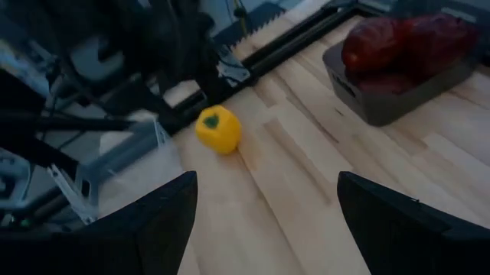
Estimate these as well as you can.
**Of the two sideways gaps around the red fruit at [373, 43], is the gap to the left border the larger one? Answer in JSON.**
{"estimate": "yes"}

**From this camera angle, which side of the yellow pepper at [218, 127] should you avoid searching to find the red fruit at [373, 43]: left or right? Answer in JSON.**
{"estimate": "left"}

